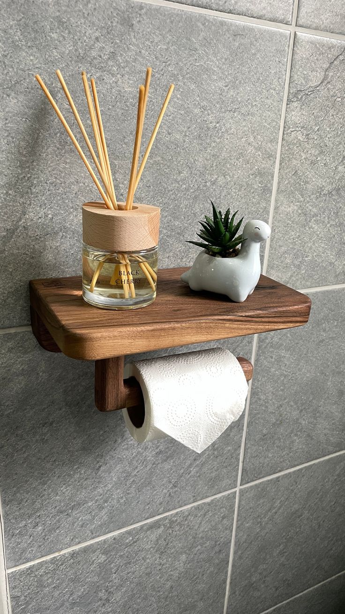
[request] I need the length of the white ceramic planter near (231, 268). Use inches.
[reply] 3
[request] How wide must the gripper open to fit around the white toilet paper roll in inches?
[reply] 4
[request] What is the longest measurement of the toilet paper holder near (152, 327) in inches?
[reply] 8
[request] Checking: how far is the reed stick near (85, 134) from my camera right now in inches?
[reply] 20
